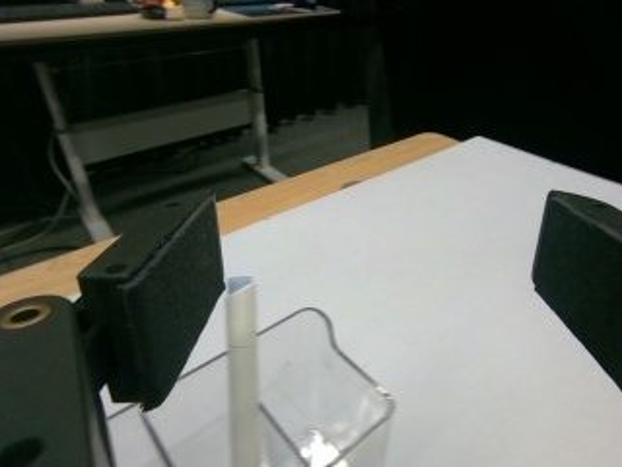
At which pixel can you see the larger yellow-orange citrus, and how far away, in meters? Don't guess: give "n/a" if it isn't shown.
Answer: n/a
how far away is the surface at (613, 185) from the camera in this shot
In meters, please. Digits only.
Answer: 0.518
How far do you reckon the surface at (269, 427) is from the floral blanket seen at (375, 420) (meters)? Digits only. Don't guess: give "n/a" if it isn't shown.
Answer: n/a
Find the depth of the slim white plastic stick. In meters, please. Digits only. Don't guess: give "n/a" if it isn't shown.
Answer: 0.176
